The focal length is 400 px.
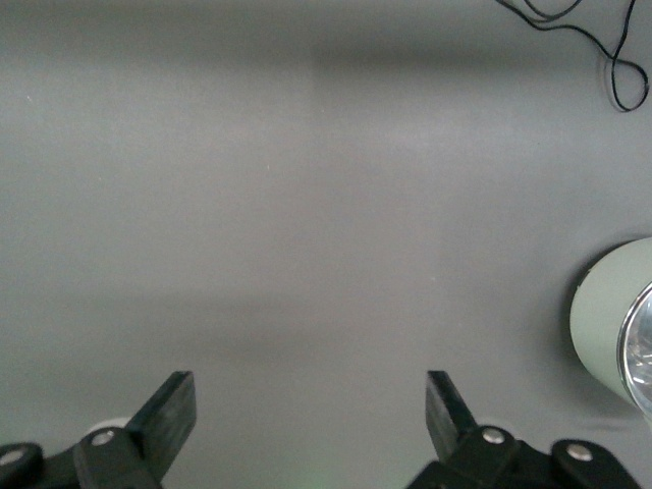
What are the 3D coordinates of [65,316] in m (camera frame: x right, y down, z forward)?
(-0.452, 0.121, 0.671)

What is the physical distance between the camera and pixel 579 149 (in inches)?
22.75

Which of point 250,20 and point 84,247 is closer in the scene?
point 250,20

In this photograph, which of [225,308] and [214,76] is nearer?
[214,76]

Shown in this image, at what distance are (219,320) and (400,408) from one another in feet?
1.10

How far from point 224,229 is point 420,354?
0.37m

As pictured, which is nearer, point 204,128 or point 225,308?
point 204,128

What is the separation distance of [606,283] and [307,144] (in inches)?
18.55

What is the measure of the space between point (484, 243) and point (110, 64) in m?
0.64

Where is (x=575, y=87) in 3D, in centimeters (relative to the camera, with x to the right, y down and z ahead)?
(35.7, -23.0, 56.6)

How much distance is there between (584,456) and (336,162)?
543 millimetres

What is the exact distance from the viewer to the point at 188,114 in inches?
23.87

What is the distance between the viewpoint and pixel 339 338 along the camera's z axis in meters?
0.65

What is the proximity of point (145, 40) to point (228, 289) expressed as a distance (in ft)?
1.33

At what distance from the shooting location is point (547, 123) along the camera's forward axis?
575 millimetres

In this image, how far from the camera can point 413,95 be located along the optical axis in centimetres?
58.2

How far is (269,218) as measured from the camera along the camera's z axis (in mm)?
623

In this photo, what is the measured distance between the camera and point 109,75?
0.60 metres

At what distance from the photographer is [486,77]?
571 millimetres

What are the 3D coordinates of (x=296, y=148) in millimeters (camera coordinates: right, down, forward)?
(-49, -150, 604)

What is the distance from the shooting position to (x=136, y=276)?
65.2 cm
